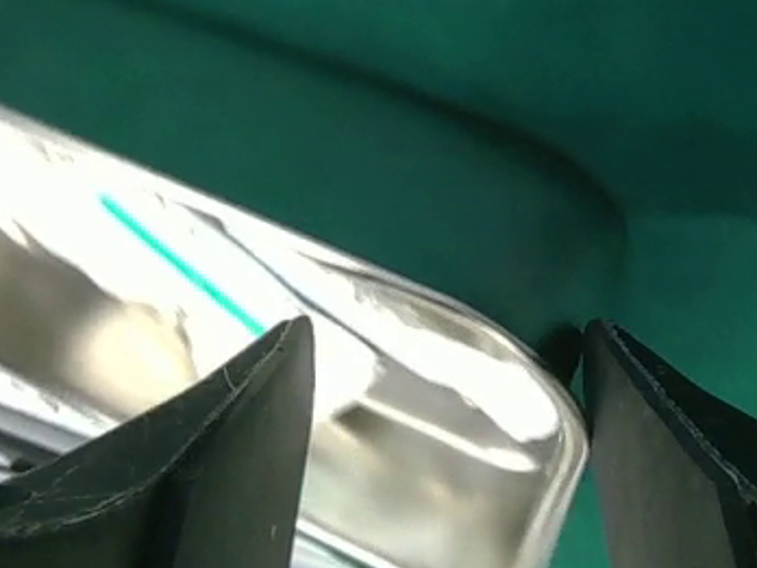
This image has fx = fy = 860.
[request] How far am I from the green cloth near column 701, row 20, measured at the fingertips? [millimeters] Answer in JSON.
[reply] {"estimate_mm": 67}
